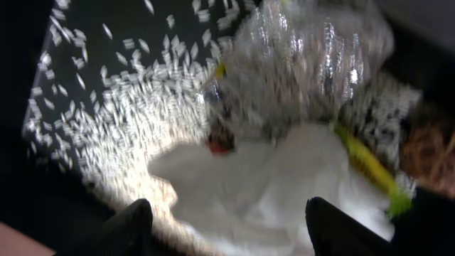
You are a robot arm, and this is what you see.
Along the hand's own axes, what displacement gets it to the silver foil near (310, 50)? The gripper should go 4.5 centimetres to the right, 5.5 centimetres up and 6.2 centimetres forward.
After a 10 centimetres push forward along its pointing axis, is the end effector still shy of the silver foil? no
